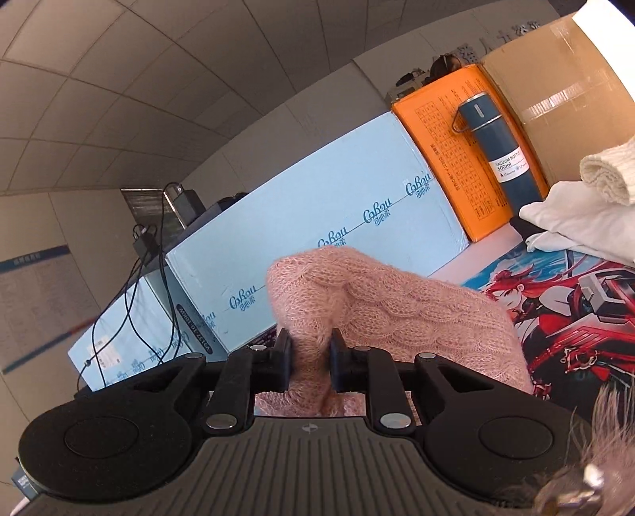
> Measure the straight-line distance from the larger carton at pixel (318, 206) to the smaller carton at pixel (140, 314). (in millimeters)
396 millimeters
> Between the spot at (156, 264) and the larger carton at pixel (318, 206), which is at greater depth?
The spot at (156, 264)
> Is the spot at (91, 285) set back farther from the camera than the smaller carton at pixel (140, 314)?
Yes
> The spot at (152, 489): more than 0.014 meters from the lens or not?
Yes
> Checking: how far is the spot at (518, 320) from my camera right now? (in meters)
0.224 meters
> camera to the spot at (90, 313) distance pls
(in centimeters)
202.6 centimeters
